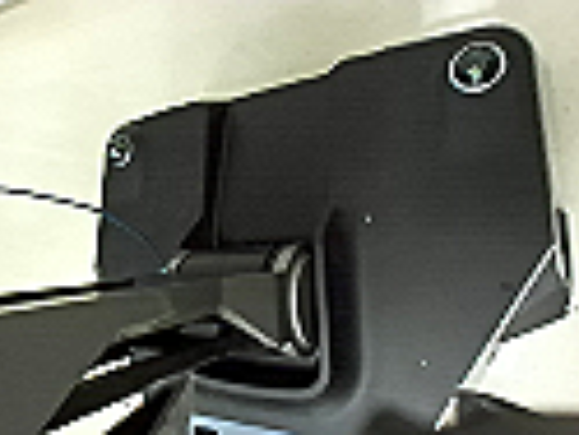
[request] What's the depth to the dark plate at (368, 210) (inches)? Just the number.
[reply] 18.9
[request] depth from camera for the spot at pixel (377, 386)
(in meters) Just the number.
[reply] 0.446
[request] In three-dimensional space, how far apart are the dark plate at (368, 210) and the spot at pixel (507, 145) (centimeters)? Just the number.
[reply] 15.3
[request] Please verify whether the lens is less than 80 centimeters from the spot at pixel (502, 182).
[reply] yes
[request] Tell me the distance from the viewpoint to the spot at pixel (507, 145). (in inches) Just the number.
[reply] 17.2
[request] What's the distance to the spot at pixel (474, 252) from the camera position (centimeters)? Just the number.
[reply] 43.5
